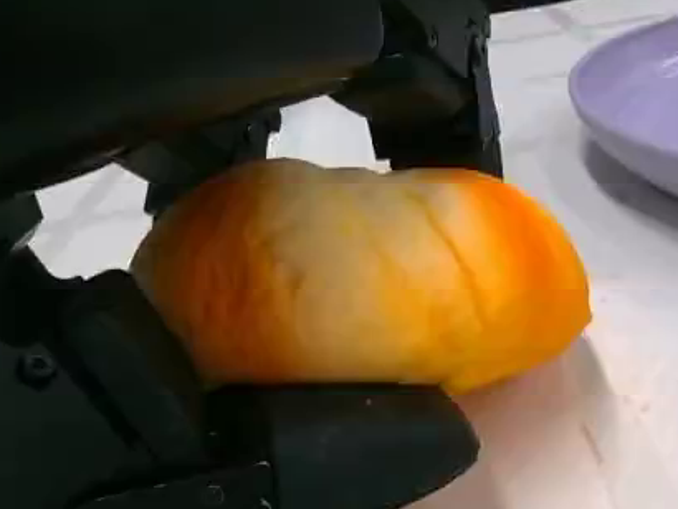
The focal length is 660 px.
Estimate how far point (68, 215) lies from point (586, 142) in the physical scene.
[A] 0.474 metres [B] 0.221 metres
[B]
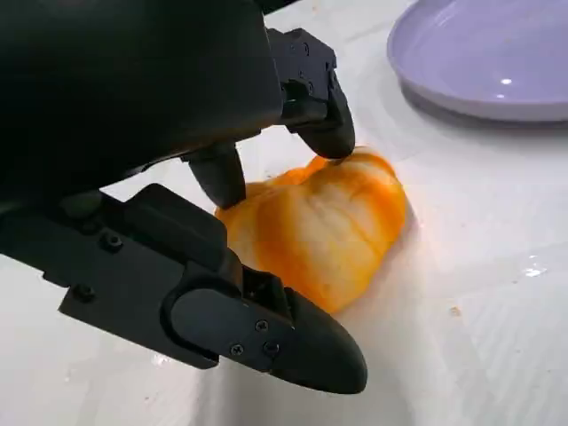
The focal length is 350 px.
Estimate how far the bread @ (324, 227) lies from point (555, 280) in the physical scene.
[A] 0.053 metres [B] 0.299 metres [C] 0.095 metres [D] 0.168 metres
[C]
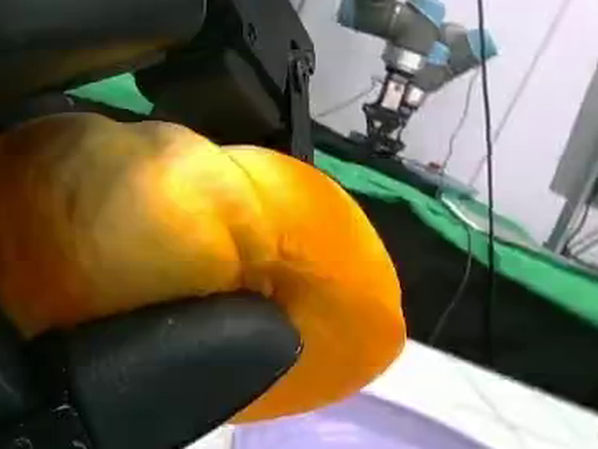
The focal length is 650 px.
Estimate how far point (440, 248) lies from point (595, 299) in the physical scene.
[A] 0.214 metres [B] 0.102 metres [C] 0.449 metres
[A]
